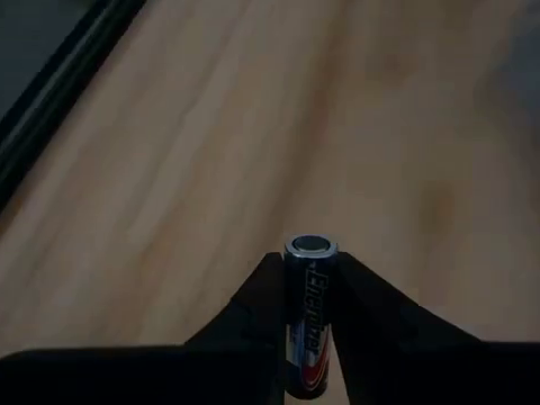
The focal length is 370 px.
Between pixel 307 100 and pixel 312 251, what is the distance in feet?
1.144

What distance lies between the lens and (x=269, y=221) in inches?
13.67

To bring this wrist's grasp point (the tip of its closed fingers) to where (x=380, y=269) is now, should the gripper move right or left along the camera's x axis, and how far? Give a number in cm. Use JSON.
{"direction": "right", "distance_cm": 8.6}

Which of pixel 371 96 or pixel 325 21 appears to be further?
pixel 325 21

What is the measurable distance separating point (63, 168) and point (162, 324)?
20.5 centimetres

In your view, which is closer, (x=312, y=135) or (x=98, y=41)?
(x=312, y=135)

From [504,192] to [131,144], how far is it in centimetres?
38.6

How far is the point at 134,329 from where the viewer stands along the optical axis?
307 millimetres

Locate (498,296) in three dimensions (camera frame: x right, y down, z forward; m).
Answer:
(0.196, 0.080, 0.304)

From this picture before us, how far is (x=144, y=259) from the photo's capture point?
1.099 ft

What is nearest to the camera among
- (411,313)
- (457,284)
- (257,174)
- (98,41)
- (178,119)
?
(411,313)

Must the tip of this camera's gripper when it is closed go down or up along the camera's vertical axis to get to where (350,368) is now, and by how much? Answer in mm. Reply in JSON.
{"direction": "down", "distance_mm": 18}

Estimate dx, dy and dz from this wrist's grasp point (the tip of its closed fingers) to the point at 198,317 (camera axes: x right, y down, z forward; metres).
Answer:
(-0.073, 0.078, 0.199)

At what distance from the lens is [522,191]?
1.141 ft

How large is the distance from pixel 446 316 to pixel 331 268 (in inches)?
10.11

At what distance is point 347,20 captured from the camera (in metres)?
0.475

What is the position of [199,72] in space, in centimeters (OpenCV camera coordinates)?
(-8.5, -15.8, 44.4)

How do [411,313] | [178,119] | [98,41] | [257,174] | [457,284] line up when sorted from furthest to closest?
[98,41], [178,119], [257,174], [457,284], [411,313]

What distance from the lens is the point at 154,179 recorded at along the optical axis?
37.5 centimetres

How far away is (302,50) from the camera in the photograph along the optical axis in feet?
1.487

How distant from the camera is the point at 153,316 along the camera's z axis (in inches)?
12.22

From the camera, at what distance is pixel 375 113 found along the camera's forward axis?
0.402 meters

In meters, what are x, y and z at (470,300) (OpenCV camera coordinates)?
(0.171, 0.084, 0.303)

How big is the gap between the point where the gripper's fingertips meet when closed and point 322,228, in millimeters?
235

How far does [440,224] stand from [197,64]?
1.093 feet

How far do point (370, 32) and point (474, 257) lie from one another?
307 mm

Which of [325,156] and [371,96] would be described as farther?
[371,96]
